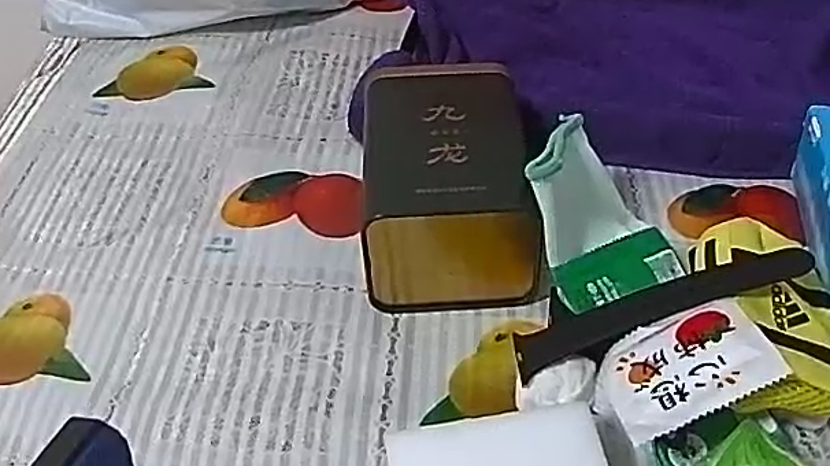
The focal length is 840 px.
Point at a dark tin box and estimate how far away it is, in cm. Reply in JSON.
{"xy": [448, 188], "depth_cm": 37.5}
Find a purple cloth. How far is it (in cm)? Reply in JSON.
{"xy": [637, 58], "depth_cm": 57.4}
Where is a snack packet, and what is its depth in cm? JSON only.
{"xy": [685, 373], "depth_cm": 30.5}
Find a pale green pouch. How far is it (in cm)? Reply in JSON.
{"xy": [589, 215], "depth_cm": 40.2}
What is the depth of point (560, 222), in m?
0.380
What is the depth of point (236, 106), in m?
0.529
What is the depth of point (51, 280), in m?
0.407
